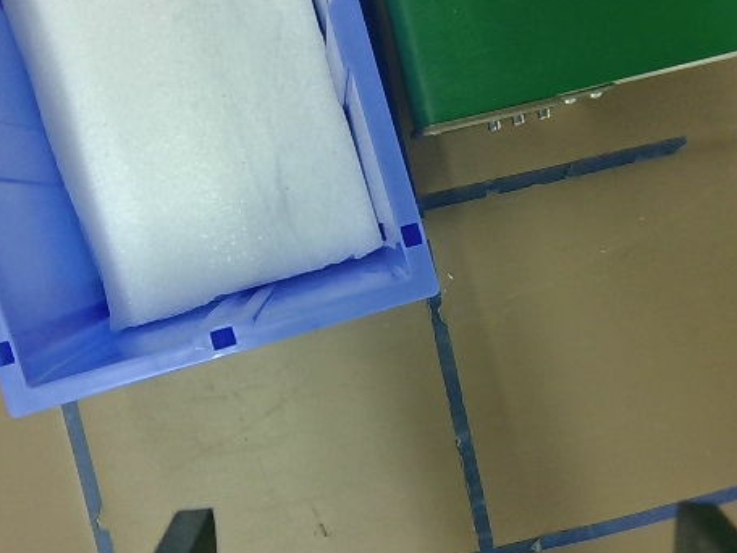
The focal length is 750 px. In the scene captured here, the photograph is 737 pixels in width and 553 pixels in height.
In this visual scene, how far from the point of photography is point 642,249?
1.591 ft

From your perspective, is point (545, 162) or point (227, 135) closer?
point (227, 135)

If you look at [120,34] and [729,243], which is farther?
[729,243]

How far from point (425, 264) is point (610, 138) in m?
0.208

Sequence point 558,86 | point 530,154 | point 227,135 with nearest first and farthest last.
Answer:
1. point 558,86
2. point 227,135
3. point 530,154

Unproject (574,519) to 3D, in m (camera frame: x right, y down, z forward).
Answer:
(0.137, 0.162, 0.500)

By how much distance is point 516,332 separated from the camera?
486 mm

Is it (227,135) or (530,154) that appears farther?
(530,154)

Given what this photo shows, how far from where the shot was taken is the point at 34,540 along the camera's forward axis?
18.92 inches

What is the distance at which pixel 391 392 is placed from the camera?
48.5 cm

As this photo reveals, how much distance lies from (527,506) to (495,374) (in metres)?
0.092

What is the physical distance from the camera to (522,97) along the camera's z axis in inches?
15.66

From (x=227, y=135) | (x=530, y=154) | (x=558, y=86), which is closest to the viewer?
(x=558, y=86)

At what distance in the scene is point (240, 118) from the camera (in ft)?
1.400

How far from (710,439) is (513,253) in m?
0.185

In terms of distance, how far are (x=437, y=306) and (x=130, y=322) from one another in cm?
18.7

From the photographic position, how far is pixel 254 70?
42.5cm

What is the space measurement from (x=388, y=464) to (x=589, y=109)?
0.263 meters

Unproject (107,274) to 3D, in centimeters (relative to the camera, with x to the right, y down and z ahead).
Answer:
(-14.8, -0.2, 42.8)

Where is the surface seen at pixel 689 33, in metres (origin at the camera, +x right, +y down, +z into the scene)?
(0.176, -0.134, 0.403)

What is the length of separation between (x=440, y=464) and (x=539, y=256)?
150mm

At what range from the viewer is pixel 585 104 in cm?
47.4

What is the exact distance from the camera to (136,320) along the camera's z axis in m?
0.432
